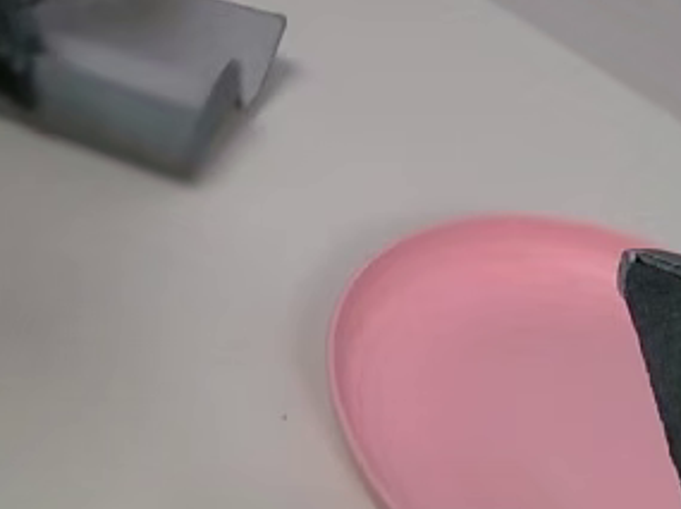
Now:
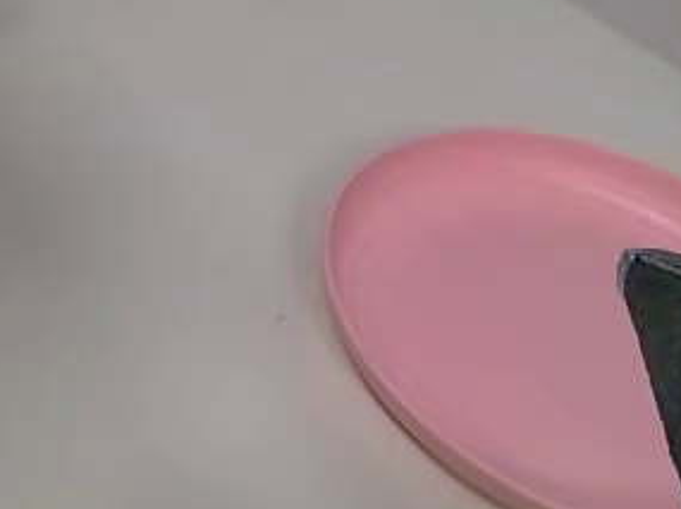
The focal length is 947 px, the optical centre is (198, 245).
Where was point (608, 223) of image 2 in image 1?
hidden
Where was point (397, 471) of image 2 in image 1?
out of view
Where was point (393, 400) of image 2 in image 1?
out of view
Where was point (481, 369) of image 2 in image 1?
[492, 477]
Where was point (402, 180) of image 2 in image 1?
[418, 269]
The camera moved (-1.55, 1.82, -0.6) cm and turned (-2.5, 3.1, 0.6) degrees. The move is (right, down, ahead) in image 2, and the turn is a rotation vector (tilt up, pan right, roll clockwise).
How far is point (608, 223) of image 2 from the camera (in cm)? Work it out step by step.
In image 1: hidden, so can't triangulate
Depth by eye ≈ 38.2 cm
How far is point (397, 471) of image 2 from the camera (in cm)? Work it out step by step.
In image 1: out of view, so can't triangulate
Depth by eye ≈ 27.2 cm
